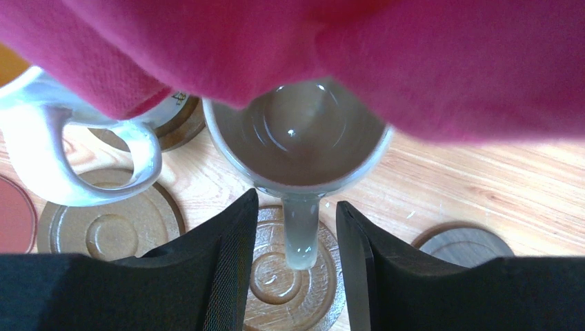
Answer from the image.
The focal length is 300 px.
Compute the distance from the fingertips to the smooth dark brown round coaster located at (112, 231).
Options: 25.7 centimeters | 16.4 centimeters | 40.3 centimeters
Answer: 16.4 centimeters
